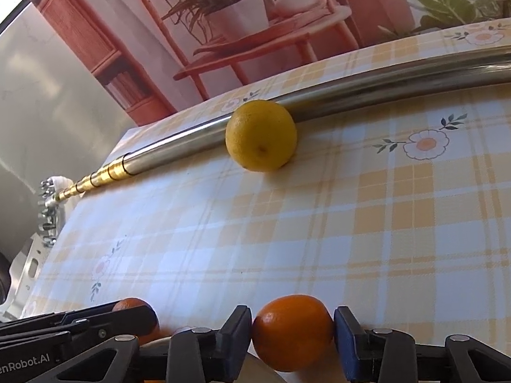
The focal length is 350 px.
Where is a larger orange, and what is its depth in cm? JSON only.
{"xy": [291, 332], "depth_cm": 13.0}
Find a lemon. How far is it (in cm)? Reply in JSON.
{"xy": [260, 132], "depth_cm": 24.2}
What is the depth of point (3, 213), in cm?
106.8
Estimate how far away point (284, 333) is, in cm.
13.0
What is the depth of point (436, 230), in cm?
17.7
